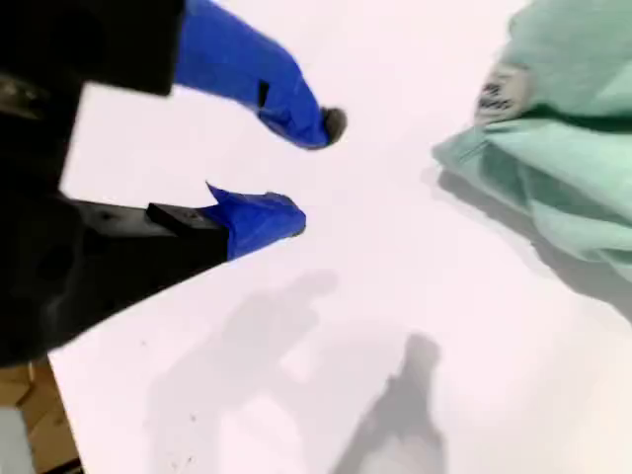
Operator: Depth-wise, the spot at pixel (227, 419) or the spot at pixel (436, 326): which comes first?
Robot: The spot at pixel (436, 326).
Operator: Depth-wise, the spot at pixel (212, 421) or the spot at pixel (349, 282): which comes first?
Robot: The spot at pixel (349, 282).
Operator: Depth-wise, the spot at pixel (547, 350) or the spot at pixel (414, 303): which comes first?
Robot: The spot at pixel (547, 350).
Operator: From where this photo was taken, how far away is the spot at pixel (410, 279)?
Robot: 158 millimetres.
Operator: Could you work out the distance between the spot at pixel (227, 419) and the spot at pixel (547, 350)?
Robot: 152 millimetres.
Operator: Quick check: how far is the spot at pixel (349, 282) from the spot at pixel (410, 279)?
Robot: 30 millimetres.
